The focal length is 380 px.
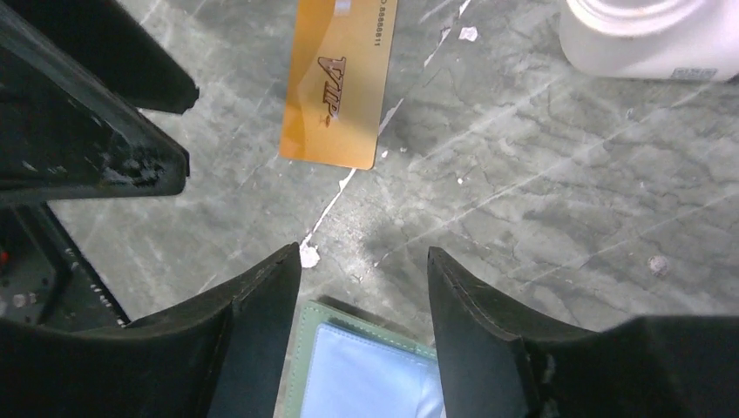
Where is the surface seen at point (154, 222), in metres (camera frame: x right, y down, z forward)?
(-0.141, 0.010, 0.238)

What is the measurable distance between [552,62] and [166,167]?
0.136 meters

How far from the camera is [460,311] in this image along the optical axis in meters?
0.089

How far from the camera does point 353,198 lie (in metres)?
0.178

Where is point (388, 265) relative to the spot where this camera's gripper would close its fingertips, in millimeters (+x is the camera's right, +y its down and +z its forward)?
(11, 8, 23)

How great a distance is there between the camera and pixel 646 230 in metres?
0.131

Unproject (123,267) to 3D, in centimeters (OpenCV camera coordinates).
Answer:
(-17.1, 4.1, 25.3)

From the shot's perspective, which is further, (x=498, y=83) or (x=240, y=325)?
(x=498, y=83)

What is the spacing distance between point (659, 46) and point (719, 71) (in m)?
0.025

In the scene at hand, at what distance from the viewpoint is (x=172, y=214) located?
231mm

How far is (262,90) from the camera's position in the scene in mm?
199

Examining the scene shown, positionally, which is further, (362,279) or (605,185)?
(362,279)

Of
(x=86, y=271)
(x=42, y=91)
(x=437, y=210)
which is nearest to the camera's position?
(x=42, y=91)

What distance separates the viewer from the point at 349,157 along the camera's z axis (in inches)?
7.03

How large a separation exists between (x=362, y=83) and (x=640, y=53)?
4.28 inches

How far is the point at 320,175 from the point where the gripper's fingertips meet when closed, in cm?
5.5

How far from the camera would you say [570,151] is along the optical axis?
0.140 meters

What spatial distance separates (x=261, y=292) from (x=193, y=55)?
181 millimetres

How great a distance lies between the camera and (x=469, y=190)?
0.512 ft

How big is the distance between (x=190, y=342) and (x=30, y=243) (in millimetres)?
315

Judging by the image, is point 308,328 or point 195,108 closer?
point 308,328

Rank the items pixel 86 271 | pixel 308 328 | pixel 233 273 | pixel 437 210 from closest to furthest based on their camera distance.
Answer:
pixel 437 210, pixel 308 328, pixel 233 273, pixel 86 271

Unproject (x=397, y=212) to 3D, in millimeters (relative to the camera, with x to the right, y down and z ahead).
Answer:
(10, 2, 169)

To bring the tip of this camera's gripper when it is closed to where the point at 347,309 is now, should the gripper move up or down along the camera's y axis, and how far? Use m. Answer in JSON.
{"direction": "down", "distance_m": 0.030}

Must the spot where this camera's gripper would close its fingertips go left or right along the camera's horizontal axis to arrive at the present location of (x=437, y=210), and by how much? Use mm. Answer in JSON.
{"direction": "right", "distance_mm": 32}

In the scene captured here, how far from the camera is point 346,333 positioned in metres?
0.169

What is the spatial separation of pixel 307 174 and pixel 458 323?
119mm
